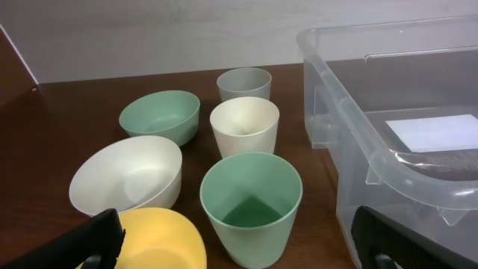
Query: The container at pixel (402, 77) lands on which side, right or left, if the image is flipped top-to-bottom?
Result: right
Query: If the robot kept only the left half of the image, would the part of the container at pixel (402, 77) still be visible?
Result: no
